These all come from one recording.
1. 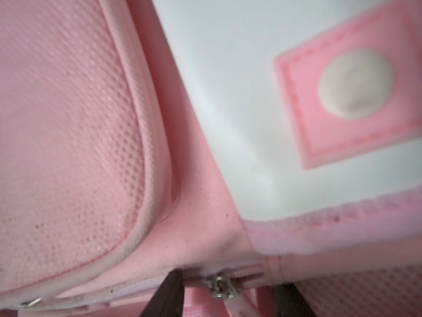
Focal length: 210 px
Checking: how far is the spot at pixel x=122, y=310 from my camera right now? about 11.0 cm
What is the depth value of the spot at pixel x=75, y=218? about 8.4 cm
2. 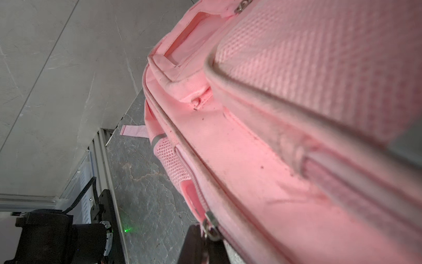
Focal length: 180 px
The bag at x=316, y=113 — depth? about 5.1 cm
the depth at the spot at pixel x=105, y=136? about 52.8 cm
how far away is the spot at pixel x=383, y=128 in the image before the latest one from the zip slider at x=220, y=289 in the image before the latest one about 7.6 cm
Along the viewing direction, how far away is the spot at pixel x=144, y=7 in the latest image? about 42.6 cm
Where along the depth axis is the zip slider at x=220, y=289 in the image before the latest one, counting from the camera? about 8.3 cm
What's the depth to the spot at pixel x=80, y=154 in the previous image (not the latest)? about 7.8 cm
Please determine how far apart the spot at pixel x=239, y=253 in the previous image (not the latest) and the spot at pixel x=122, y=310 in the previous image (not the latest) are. about 7.4 cm
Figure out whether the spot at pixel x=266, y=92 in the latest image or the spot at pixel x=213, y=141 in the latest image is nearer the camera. the spot at pixel x=266, y=92 in the latest image
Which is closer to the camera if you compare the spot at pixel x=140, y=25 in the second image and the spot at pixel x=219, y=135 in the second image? the spot at pixel x=219, y=135 in the second image
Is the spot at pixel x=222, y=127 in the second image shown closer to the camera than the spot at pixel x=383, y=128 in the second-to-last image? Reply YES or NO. NO
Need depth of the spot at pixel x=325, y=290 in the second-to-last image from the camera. about 8.0 cm
